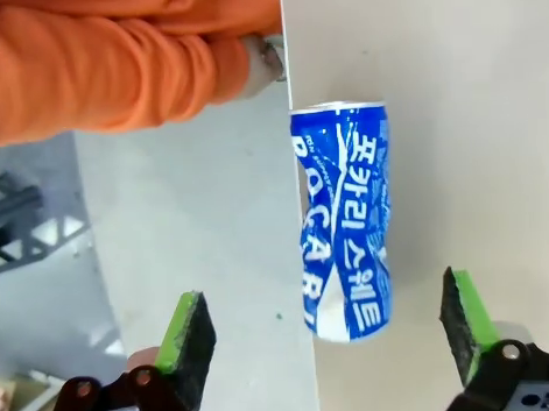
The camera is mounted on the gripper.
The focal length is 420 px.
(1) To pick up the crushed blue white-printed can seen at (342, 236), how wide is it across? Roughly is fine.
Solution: 5 cm
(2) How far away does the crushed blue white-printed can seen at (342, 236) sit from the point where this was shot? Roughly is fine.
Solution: 21 cm
